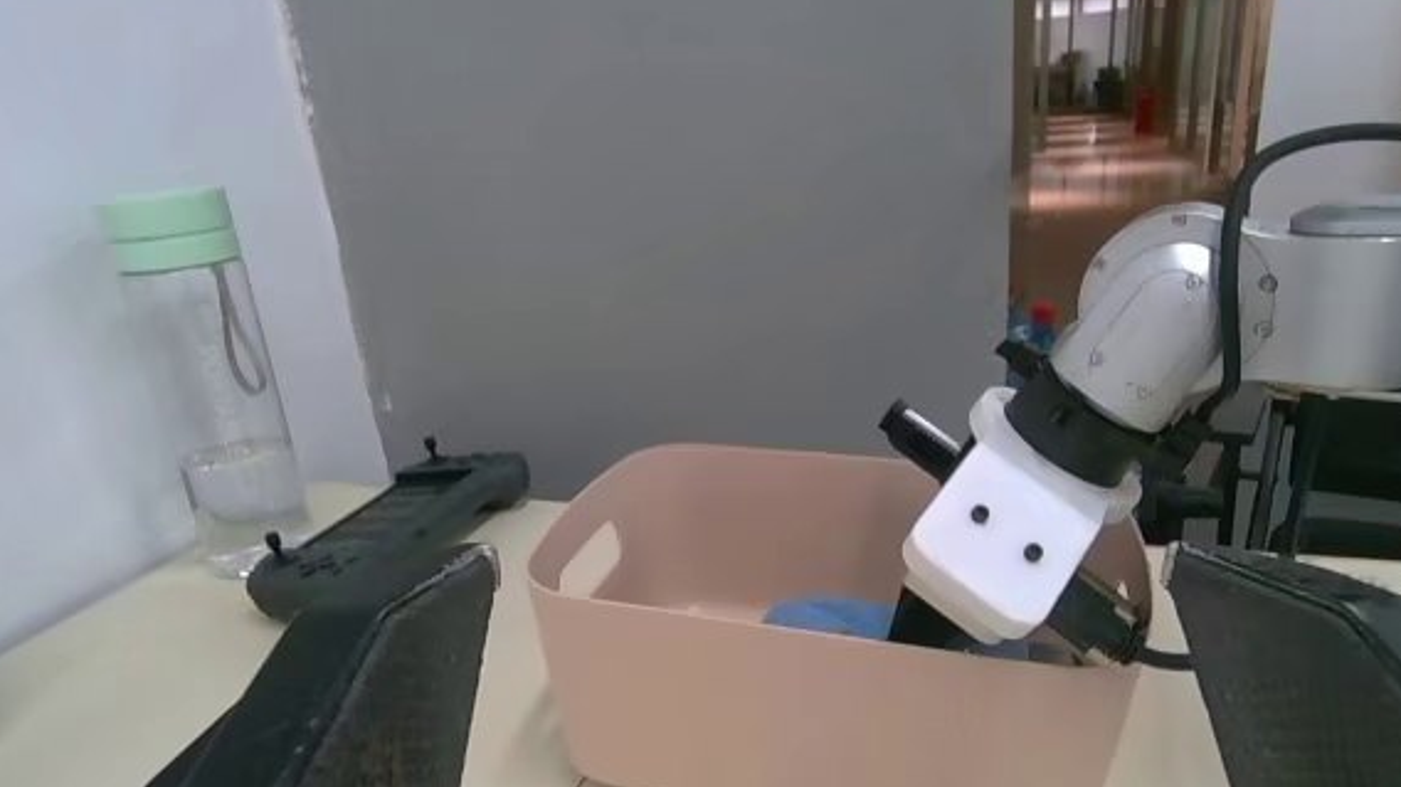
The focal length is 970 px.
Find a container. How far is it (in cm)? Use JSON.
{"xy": [711, 561], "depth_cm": 53.4}
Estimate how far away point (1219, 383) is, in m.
0.31
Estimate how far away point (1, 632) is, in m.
0.65
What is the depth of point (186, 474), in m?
0.67
